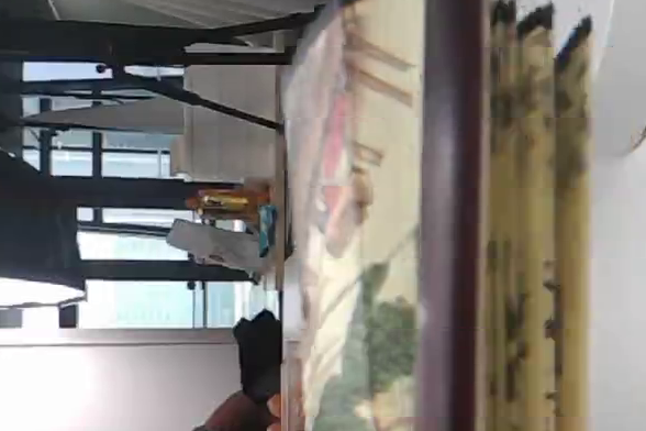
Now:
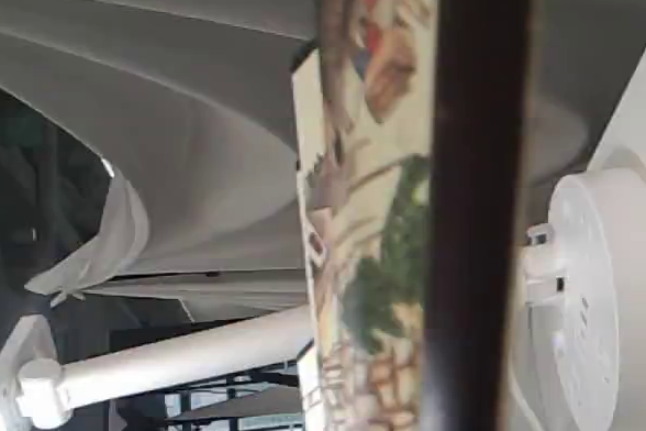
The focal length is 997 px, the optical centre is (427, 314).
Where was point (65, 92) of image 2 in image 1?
out of view
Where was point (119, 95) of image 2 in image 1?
out of view
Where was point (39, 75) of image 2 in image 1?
out of view
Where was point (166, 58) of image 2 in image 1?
out of view
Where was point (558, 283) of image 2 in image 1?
out of view
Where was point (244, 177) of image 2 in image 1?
out of view
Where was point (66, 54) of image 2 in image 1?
out of view
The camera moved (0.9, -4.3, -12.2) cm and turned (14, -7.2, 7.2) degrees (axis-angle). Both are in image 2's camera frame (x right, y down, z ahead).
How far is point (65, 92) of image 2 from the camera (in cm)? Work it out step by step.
Match in image 1: out of view, so can't triangulate
Depth by eye: about 181.5 cm
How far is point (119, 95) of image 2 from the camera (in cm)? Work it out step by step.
Match in image 1: out of view, so can't triangulate
Depth by eye: about 187.6 cm
